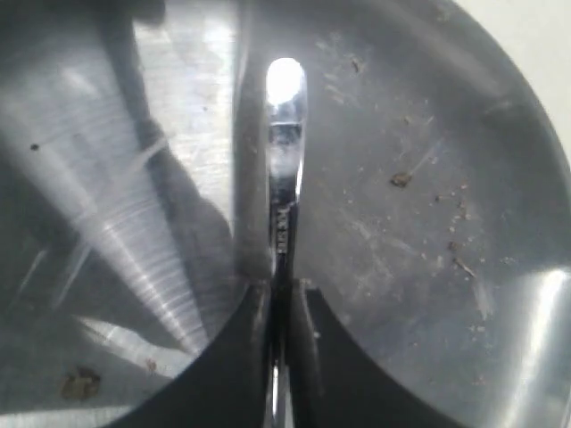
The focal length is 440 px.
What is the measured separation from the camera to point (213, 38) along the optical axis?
0.115 m

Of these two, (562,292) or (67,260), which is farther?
(562,292)

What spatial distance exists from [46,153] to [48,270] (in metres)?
0.030

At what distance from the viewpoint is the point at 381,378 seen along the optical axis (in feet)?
0.240

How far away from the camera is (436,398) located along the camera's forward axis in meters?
0.160

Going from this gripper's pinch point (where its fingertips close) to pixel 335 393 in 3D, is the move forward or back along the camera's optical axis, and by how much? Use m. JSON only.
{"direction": "back", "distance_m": 0.053}

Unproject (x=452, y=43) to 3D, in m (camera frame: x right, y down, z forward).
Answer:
(0.050, -0.046, 0.133)

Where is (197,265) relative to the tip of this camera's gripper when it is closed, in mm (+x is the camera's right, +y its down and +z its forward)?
(-24, -13, 5)

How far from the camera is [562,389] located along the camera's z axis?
0.168 metres

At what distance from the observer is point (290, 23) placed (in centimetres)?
12.0

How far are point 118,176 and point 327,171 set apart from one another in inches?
2.33

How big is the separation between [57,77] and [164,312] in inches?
2.67

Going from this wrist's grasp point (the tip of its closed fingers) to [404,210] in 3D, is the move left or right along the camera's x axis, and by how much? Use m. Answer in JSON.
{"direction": "right", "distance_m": 0.040}

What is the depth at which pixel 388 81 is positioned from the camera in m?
0.130

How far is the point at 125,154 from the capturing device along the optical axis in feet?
0.375

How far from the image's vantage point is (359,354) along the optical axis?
0.081 metres

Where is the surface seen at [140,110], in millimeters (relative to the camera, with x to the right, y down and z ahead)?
(-37, -22, 113)

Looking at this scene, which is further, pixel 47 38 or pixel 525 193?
pixel 525 193

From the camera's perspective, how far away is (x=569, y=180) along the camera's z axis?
153 millimetres

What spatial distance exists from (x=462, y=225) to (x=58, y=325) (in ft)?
0.417

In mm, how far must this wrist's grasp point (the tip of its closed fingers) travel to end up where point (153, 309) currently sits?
36

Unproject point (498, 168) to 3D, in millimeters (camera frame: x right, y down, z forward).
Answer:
(71, -10, 148)

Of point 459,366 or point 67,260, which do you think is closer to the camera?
point 67,260

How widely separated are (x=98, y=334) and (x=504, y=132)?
0.140 meters

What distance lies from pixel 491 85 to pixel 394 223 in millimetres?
53
